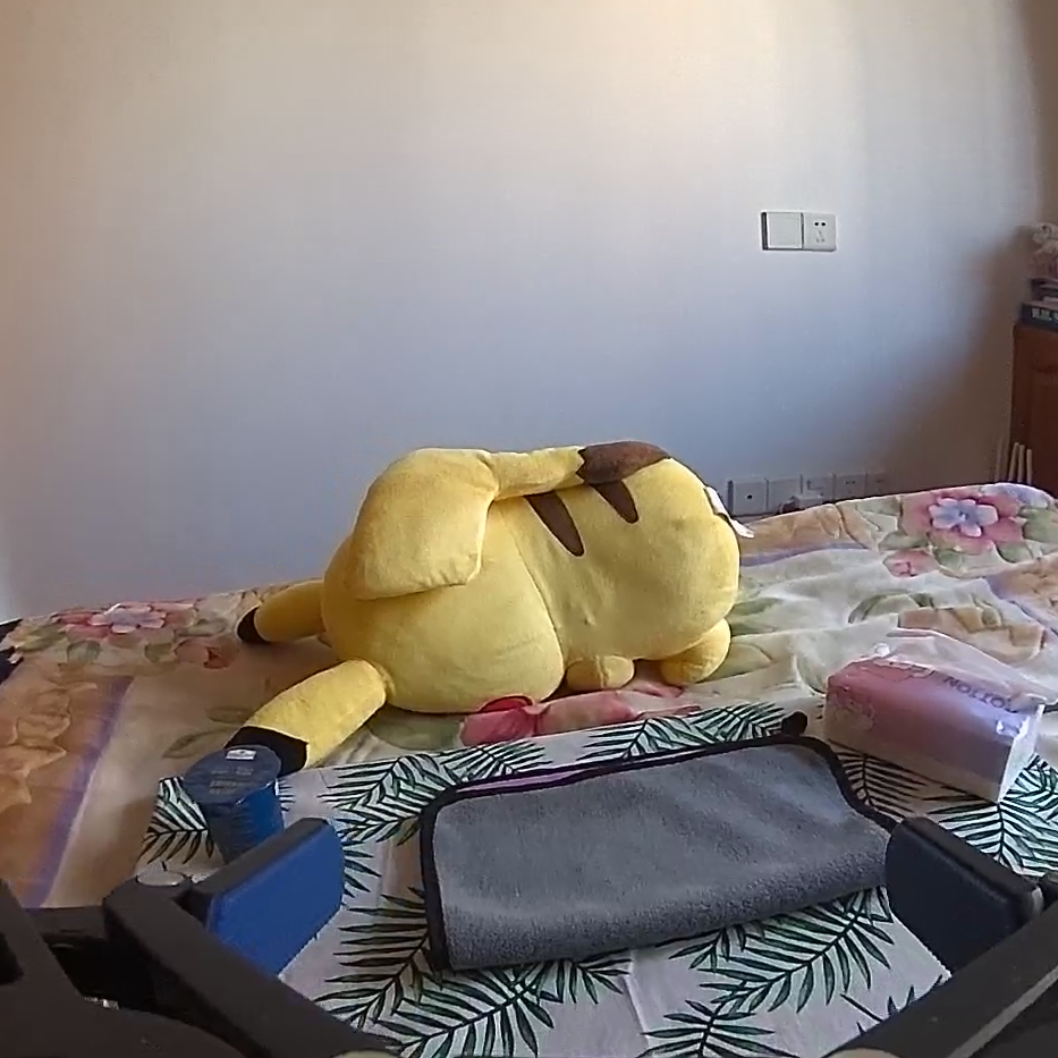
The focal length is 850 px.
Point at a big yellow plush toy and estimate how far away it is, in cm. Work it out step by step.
Pixel: (483, 578)
Edges: (440, 449), (495, 697)
Size in pixels = √((495 - 440)² + (697 - 449)²) = 254 px
True size ≈ 22.3 cm
Depth = focal length · true size / size in pixels = 850 · 22.3 / 254 = 74.6 cm
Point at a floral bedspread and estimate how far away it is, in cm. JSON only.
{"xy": [111, 702], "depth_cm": 71.3}
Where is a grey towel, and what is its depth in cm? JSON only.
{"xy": [565, 865], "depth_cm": 51.1}
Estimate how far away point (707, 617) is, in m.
0.780
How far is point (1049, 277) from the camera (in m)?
1.688
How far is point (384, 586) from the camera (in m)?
0.662
